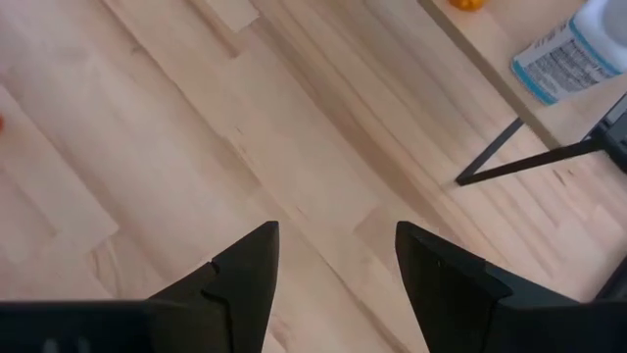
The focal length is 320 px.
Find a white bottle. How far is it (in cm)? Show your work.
Pixel: (578, 57)
Opposite edges: (560, 24), (603, 80)
Span in the image = √((603 − 560)² + (80 − 24)²) = 71 px
Physical span ≈ 4.7 cm
Depth = focal length × physical span / span in the image = 320 × 4.7 / 71 = 21.2 cm
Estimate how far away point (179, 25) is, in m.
0.373
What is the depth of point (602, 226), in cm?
41.5
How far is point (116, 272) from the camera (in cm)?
31.7
